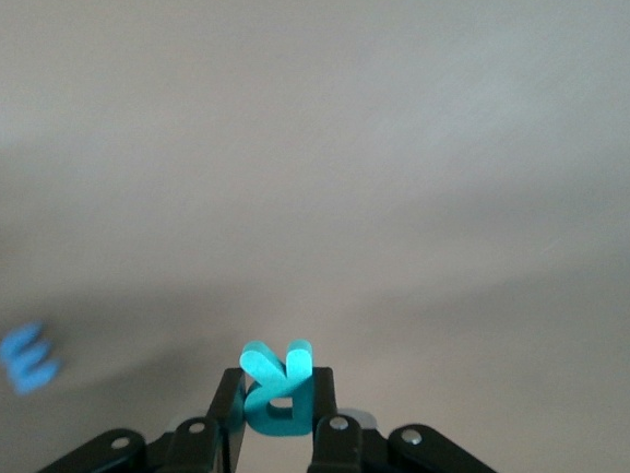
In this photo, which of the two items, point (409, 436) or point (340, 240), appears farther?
point (340, 240)

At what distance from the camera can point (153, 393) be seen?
0.277 meters

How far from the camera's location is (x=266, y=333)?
28.0cm

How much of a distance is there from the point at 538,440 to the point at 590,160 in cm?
19.7

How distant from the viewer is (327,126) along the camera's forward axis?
0.273 m

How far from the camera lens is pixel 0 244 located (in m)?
0.264

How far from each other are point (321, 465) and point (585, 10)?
0.323 meters

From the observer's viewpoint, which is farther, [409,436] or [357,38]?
[357,38]

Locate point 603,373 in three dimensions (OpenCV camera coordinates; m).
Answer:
(0.201, 0.095, 0.296)

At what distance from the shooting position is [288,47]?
0.878 feet

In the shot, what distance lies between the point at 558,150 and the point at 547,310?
0.109 meters

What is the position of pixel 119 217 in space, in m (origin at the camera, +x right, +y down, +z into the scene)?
(-0.126, -0.012, 0.268)

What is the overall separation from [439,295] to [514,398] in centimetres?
9.1

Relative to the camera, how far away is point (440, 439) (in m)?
0.109

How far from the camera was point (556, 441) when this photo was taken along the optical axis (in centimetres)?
29.8

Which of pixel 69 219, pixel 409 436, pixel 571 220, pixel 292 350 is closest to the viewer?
pixel 409 436

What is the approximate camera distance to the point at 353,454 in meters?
0.102

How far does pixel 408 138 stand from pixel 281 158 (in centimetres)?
8.4

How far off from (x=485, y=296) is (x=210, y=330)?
186mm

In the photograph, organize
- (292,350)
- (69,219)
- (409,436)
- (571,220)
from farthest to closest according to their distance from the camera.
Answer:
(571,220) > (69,219) > (292,350) > (409,436)

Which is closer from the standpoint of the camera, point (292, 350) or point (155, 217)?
point (292, 350)

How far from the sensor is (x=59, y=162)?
26.3 centimetres

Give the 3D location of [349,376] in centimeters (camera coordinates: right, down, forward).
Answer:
(2.3, 9.4, 28.6)
